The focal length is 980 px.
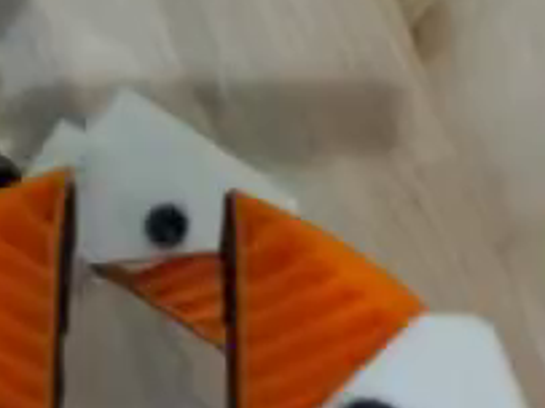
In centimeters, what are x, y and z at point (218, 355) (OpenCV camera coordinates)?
(-2.4, 6.4, 42.3)

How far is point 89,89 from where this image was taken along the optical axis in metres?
0.403

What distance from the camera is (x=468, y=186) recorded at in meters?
0.431

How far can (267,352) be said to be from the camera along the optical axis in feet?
0.429

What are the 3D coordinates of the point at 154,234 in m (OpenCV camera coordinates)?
(-0.028, 0.007, 0.233)

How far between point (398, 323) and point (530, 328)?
0.320 m

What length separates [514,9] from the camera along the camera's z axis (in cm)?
42.6

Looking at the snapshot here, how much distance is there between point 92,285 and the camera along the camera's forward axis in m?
0.412

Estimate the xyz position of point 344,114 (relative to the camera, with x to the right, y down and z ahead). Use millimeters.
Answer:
(29, -38, 420)

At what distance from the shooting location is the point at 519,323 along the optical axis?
0.440m

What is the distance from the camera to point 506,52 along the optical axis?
427 mm

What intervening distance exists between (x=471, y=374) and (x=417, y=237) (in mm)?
303

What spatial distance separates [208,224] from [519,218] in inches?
9.17

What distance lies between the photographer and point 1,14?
0.394m

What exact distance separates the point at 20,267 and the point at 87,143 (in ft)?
0.295

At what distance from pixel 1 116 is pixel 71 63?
0.037m

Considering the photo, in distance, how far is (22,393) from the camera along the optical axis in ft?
0.390

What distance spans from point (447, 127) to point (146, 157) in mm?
222
